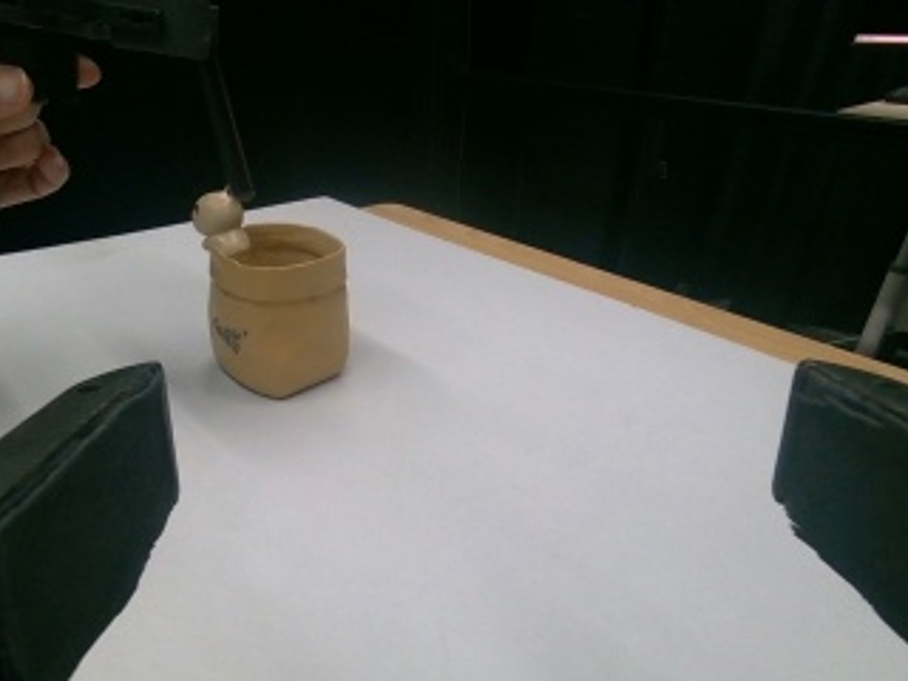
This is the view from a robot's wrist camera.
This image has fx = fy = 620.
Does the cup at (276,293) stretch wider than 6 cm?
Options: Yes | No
Yes

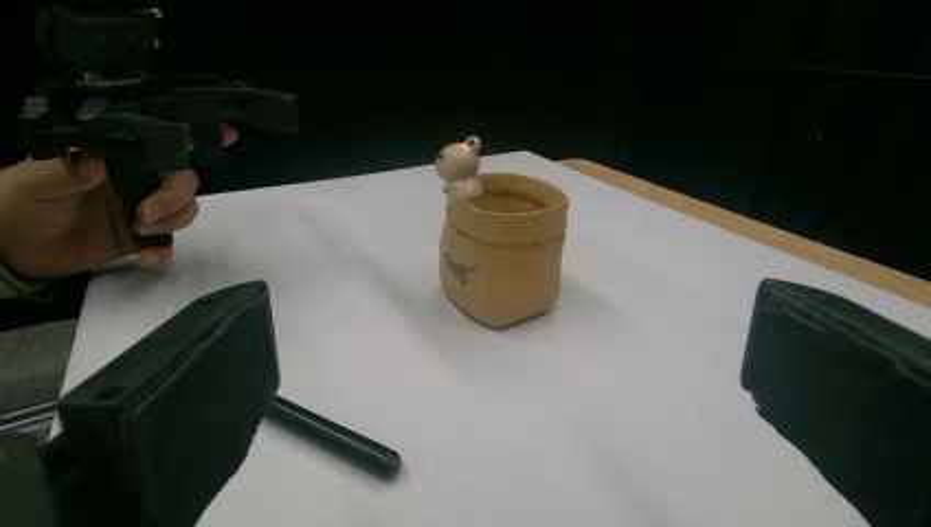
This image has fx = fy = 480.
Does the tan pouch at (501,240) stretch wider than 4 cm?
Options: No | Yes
Yes

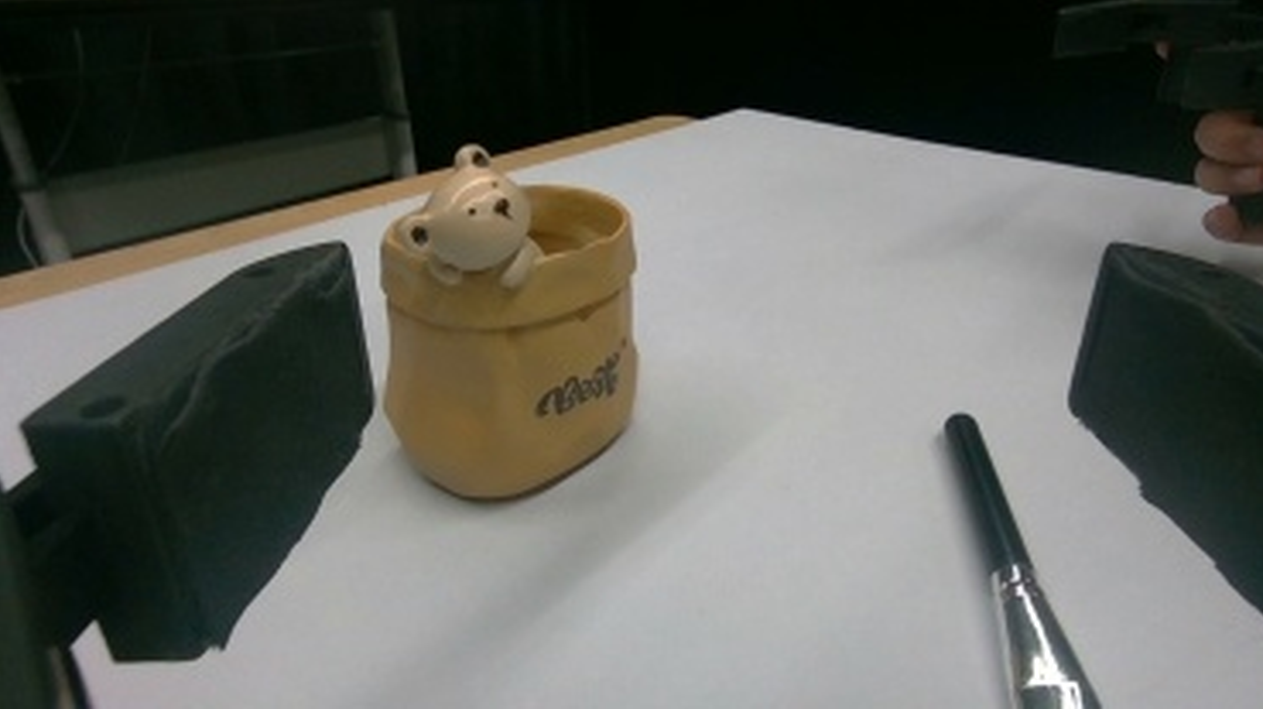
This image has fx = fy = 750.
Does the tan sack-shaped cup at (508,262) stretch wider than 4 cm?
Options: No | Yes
Yes

